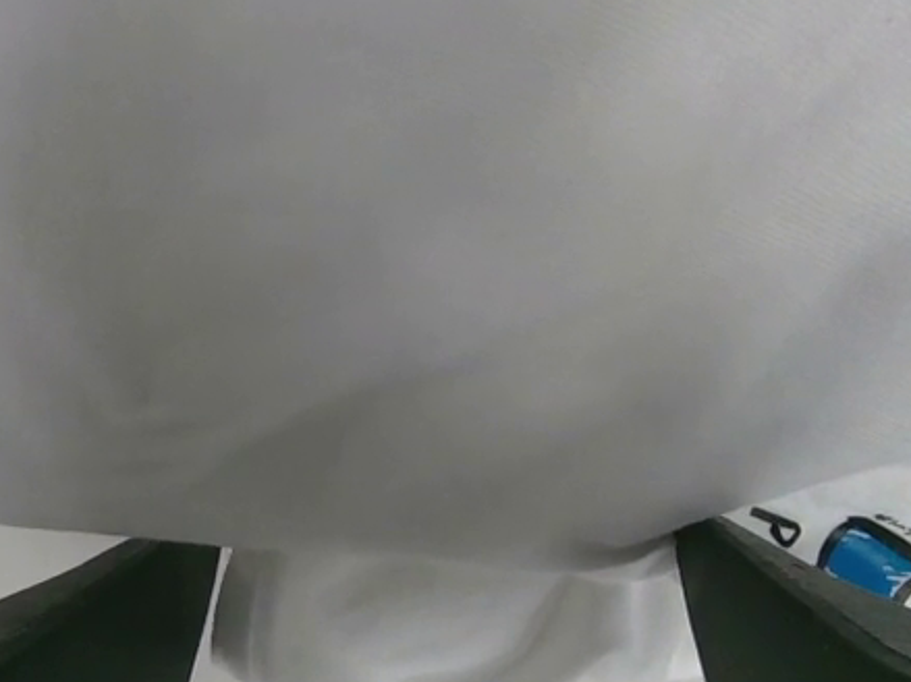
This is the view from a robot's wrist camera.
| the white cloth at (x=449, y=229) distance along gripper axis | 0.6 centimeters |
